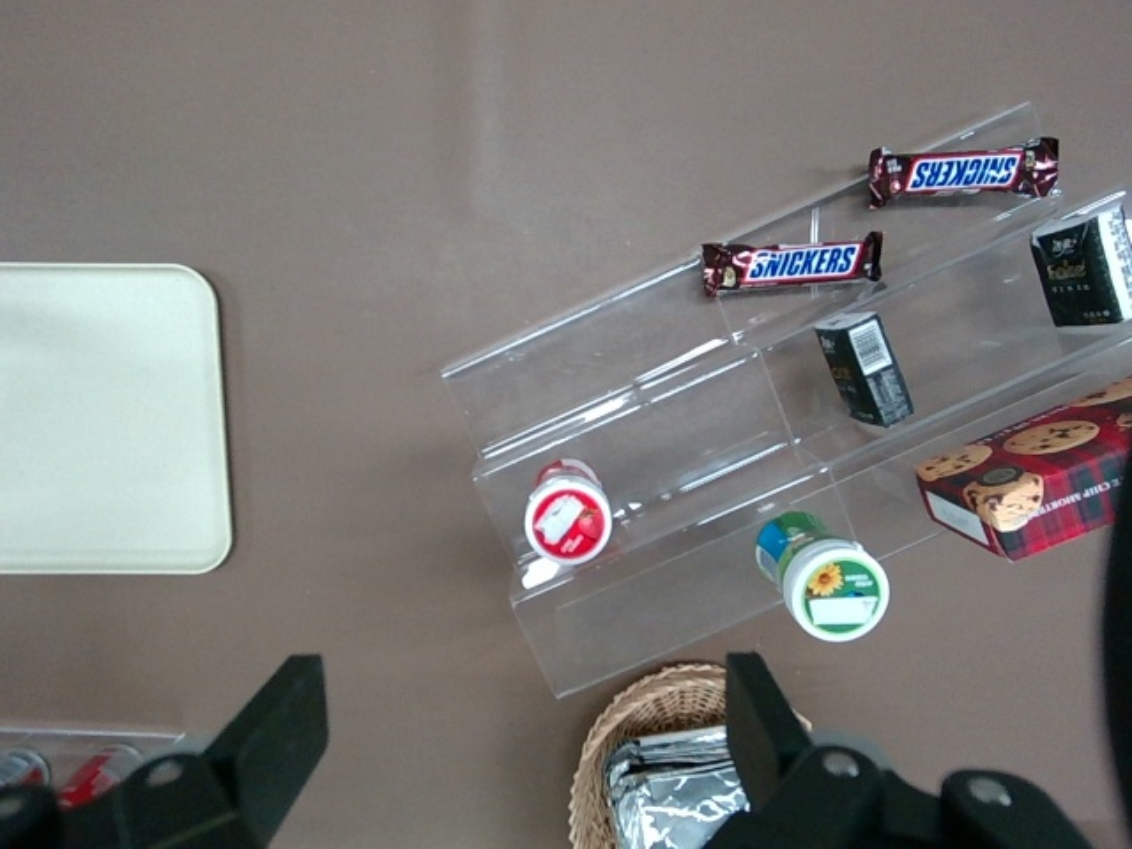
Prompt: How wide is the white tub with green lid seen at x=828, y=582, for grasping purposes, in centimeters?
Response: 4.6

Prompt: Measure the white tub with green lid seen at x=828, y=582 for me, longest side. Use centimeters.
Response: 8.2

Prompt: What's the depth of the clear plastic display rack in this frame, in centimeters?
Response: 57.5

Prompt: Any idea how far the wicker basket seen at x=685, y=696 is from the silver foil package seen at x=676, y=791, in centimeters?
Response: 8.5

